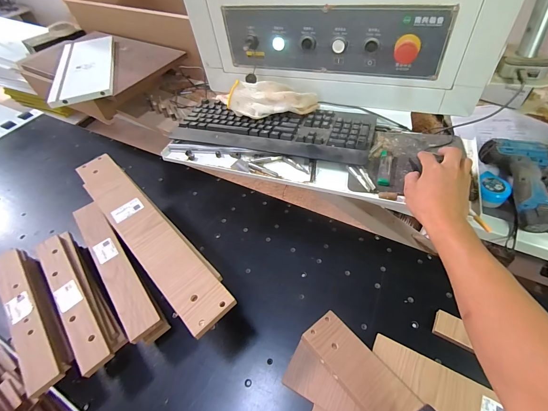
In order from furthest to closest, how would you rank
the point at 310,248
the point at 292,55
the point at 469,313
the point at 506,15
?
the point at 310,248 > the point at 292,55 > the point at 506,15 > the point at 469,313

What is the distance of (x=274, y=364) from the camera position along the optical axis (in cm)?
54.3

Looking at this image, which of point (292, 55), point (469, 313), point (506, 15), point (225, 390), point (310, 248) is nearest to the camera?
point (469, 313)

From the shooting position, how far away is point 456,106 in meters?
0.54

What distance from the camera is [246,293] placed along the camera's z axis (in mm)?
636

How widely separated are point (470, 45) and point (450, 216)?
0.32 metres

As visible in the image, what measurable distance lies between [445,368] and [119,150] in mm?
1148

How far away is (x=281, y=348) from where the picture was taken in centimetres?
55.9

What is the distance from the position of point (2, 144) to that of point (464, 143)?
1.60 m

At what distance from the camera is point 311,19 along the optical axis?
0.54 meters

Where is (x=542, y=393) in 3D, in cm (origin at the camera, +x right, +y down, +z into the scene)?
(24.0, 16.7, 23.8)

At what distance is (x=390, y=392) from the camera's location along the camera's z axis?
0.45 m

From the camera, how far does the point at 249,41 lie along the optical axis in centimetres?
60.9

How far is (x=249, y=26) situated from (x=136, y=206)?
1.513 ft

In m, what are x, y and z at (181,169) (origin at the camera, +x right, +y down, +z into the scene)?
(-0.300, -0.119, 0.928)

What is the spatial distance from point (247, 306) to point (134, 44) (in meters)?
0.93

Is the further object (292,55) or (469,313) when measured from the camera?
(292,55)

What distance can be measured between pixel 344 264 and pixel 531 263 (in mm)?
637

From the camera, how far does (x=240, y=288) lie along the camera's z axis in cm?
64.2

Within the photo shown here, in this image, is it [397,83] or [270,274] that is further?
[270,274]

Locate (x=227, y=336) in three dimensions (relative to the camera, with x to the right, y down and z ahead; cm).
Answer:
(-9.6, 27.4, 58.9)

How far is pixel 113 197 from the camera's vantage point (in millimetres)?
686
